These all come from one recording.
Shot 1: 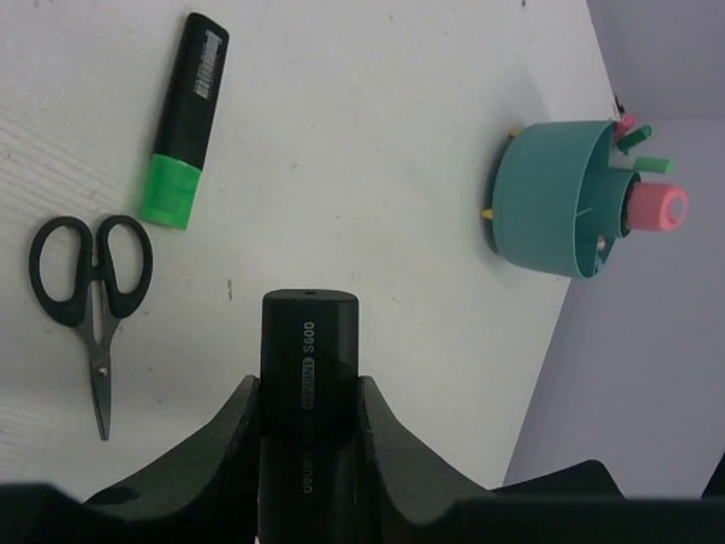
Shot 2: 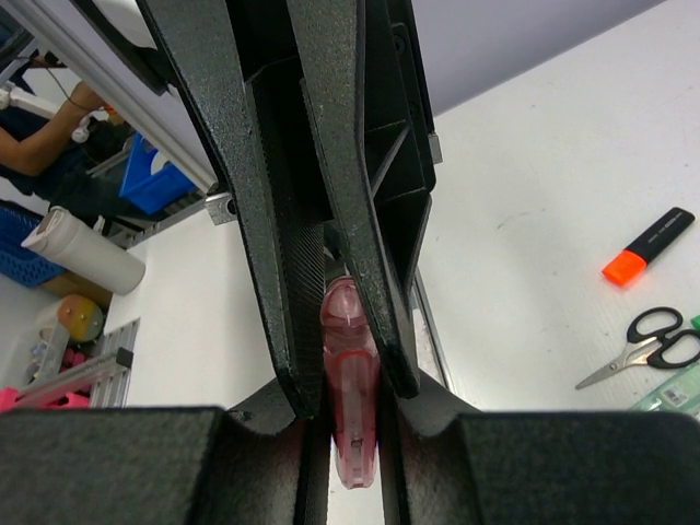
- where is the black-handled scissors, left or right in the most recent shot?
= right
